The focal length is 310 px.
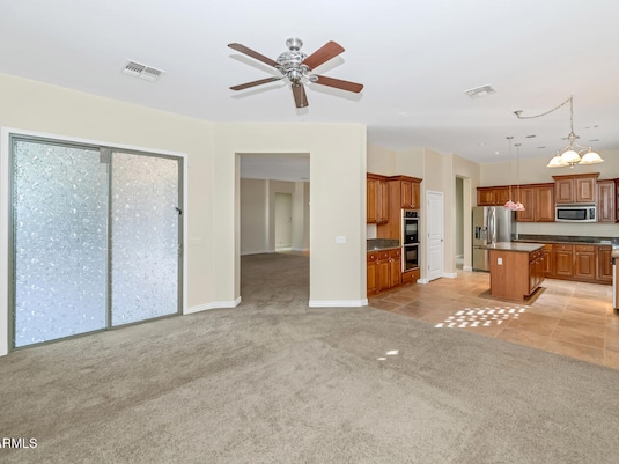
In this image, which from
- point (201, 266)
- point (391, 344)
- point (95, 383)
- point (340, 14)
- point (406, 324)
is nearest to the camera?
point (340, 14)

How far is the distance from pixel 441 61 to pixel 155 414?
4063mm

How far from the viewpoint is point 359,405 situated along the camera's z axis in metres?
2.40

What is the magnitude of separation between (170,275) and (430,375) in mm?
3850

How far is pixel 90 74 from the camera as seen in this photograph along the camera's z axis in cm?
358

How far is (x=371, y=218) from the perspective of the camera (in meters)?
6.12

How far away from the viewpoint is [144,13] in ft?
8.27

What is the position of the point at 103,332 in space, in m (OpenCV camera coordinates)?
(-2.67, 1.32, 4.22)

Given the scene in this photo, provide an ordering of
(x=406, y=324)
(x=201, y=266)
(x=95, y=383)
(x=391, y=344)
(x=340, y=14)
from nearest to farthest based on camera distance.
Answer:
(x=340, y=14)
(x=95, y=383)
(x=391, y=344)
(x=406, y=324)
(x=201, y=266)

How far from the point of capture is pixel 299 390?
2650mm

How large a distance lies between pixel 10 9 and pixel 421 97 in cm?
407

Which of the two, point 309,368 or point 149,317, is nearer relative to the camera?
point 309,368

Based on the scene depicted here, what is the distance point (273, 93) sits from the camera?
3.94m

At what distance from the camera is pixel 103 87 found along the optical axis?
390 cm

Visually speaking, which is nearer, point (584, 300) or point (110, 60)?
point (110, 60)

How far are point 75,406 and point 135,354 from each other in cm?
96

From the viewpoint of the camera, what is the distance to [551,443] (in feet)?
6.23

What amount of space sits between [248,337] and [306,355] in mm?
934

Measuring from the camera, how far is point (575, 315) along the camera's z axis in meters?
4.42

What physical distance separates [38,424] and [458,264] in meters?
9.51

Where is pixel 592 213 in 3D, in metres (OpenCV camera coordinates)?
(6.68, -0.44, 6.84)

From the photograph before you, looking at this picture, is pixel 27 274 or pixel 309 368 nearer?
pixel 309 368

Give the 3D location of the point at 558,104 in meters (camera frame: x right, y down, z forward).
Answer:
(3.50, -1.79, 4.12)
